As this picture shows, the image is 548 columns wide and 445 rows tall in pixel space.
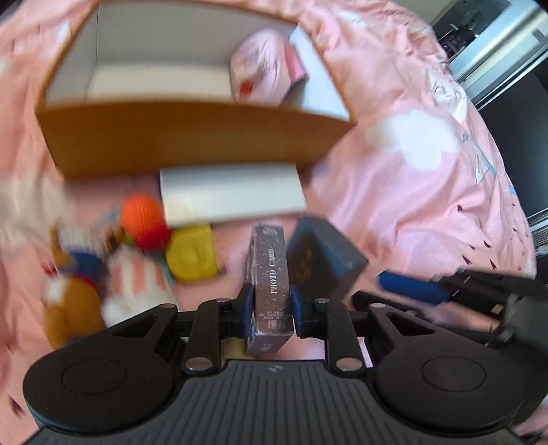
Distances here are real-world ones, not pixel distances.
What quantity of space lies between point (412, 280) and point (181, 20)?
408 millimetres

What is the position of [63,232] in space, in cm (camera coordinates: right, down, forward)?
(-18.8, 0.4, 16.8)

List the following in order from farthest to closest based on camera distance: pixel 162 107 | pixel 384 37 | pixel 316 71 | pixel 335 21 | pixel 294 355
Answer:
pixel 384 37, pixel 335 21, pixel 316 71, pixel 294 355, pixel 162 107

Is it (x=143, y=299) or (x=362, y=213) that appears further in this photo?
(x=362, y=213)

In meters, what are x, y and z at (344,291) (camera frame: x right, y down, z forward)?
(0.062, 0.057, 0.221)

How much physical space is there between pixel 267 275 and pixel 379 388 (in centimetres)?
10.7

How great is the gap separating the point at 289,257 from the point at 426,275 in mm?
149

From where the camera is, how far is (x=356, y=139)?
0.33 meters

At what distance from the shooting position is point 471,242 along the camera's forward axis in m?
0.26

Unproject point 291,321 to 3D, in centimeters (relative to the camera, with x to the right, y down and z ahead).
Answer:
(0.9, 5.0, 13.1)

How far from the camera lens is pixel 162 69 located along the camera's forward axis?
297 millimetres

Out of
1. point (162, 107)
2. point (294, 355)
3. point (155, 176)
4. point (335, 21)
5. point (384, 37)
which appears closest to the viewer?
point (162, 107)

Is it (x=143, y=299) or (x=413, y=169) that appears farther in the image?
(x=413, y=169)

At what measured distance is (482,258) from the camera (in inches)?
9.11

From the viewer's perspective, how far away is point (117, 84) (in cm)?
25.9

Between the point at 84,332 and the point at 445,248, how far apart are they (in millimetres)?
350

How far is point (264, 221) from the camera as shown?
281 mm

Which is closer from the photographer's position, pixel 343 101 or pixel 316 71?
pixel 343 101

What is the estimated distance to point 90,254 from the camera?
0.18 meters

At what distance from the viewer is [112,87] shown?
255 millimetres

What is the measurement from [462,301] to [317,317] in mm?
122

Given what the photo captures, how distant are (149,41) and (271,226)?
33.3 cm

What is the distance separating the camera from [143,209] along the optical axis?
209 millimetres
